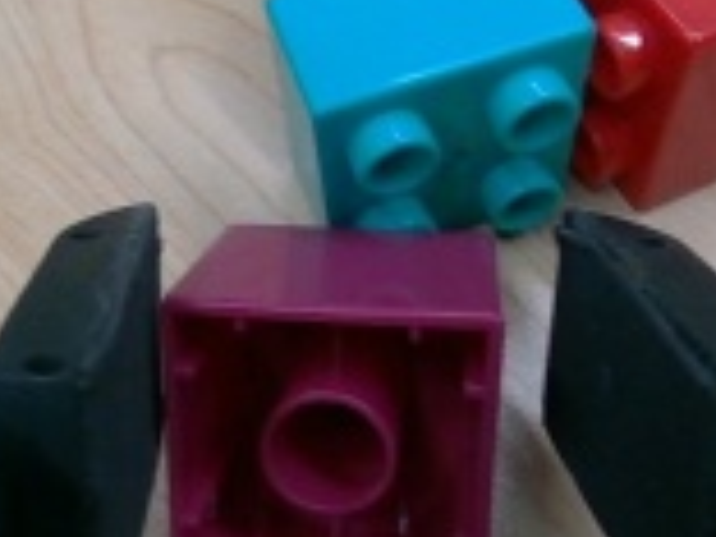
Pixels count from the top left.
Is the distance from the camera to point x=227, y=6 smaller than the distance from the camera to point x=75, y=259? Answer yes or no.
No.
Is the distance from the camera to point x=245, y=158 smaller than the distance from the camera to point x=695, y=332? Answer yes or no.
No.
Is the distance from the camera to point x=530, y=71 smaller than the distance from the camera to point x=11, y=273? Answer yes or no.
Yes.
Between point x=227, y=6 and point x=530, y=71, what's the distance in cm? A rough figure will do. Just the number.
6
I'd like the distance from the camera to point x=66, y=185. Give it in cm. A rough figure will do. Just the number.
14
